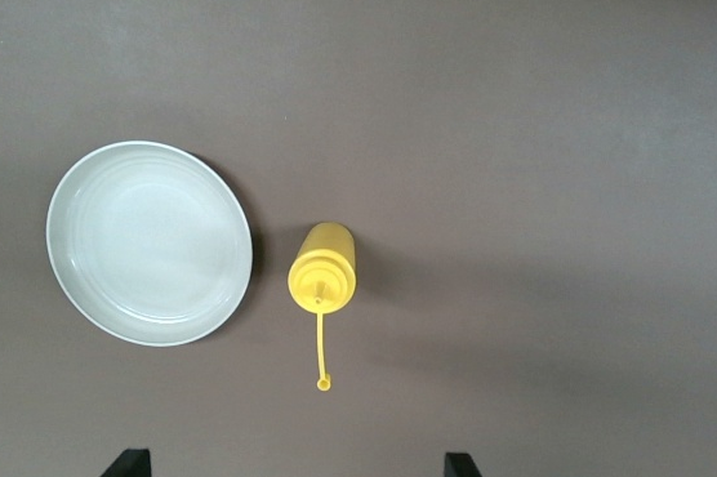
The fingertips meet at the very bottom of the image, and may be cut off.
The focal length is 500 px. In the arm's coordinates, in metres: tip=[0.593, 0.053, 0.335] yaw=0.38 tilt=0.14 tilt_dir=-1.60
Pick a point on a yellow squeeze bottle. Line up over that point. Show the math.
Yellow squeeze bottle: at (323, 272)
Where the gripper would land: (333, 304)
Offset right in the picture ≈ -0.006 m
Offset up in the picture ≈ 0.022 m
Picture right, in the arm's axes = (cos(yaw), sin(yaw)) = (cos(0.38), sin(0.38)) = (0.929, 0.371)
Picture up, in the arm's axes = (-sin(yaw), cos(yaw)) = (-0.371, 0.929)
Move = offset right · picture right + offset up · picture up = -0.006 · (0.929, 0.371) + 0.022 · (-0.371, 0.929) = (-0.014, 0.018) m
Target = tip + move = (0.593, 0.053) + (-0.014, 0.018) = (0.579, 0.071) m
Distance to move = √((-0.014)² + 0.018²) = 0.023 m
Lined up already (within 0.02 m)? 0.023 ≥ 0.02, so no
